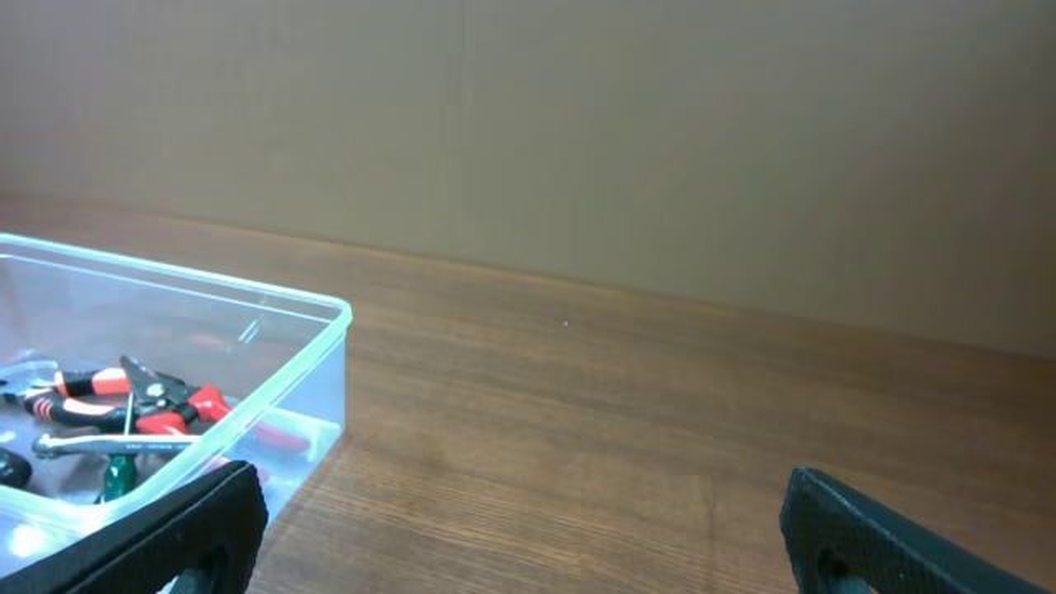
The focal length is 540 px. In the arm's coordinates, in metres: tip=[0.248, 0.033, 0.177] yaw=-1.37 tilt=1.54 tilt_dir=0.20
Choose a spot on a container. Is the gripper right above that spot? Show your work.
Container: pixel (240, 335)
Going straight down, the gripper lands: below the picture
Error right in the picture ~ -0.189 m
Error up in the picture ~ 0.249 m
Picture right, in the arm's axes = (cos(yaw), sin(yaw)) = (cos(-1.37), sin(-1.37)) = (0.199, -0.980)
Picture up, in the arm's axes = (-sin(yaw), cos(yaw)) = (0.980, 0.199)
Move = error right * picture right + error up * picture up = -0.189 * (0.199, -0.980) + 0.249 * (0.980, 0.199) = (0.206, 0.235) m
Target = tip + move = (0.248, 0.033) + (0.206, 0.235) = (0.454, 0.268) m
Length of the move = sqrt(0.206**2 + 0.235**2) = 0.313 m
Lined up (within 0.02 m)? 0.313 >= 0.02, so no
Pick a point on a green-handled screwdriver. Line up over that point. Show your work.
Green-handled screwdriver: pixel (119, 479)
Going straight down, the gripper lands: below the picture
Error right in the picture ~ -0.217 m
Error up in the picture ~ 0.152 m
Picture right, in the arm's axes = (cos(yaw), sin(yaw)) = (cos(-1.37), sin(-1.37)) = (0.199, -0.980)
Picture up, in the arm's axes = (-sin(yaw), cos(yaw)) = (0.980, 0.199)
Move = error right * picture right + error up * picture up = -0.217 * (0.199, -0.980) + 0.152 * (0.980, 0.199) = (0.106, 0.243) m
Target = tip + move = (0.248, 0.033) + (0.106, 0.243) = (0.354, 0.276) m
Length of the move = sqrt(0.106**2 + 0.243**2) = 0.265 m
Lined up already (within 0.02 m)? 0.265 >= 0.02, so no
